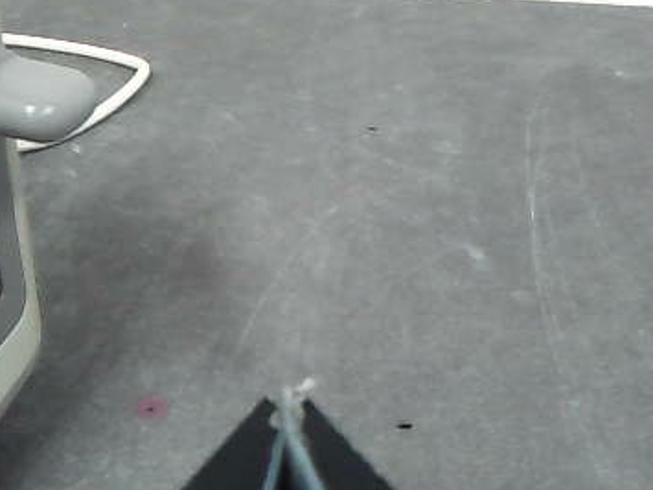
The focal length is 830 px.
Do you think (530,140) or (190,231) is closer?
(190,231)

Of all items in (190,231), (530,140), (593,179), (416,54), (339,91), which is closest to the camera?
(190,231)

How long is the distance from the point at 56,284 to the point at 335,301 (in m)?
0.12

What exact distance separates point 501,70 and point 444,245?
0.24 metres

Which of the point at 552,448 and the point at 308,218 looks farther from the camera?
the point at 308,218

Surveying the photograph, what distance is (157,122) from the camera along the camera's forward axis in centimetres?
47.1

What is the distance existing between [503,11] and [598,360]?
0.44 meters

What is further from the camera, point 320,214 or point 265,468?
point 320,214

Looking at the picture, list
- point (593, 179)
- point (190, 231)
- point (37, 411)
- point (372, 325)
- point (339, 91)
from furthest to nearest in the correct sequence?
point (339, 91)
point (593, 179)
point (190, 231)
point (372, 325)
point (37, 411)

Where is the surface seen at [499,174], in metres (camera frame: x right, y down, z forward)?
(0.094, -0.039, 0.454)

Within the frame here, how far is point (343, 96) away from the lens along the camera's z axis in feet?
1.72

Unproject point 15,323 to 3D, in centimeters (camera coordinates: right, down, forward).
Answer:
(-9.4, 2.4, 24.8)

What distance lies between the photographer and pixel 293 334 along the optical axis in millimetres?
327

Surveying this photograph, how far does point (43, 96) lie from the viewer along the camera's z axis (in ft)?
0.64

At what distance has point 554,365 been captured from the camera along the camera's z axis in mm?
325

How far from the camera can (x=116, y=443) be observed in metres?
0.27

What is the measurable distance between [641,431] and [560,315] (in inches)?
2.59

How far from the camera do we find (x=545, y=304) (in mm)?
358

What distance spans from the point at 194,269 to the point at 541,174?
0.685ft

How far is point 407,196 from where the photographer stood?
1.393ft

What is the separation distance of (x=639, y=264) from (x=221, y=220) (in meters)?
0.20

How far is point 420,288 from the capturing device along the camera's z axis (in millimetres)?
359

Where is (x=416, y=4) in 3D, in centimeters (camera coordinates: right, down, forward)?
(7.4, -19.8, 68.9)
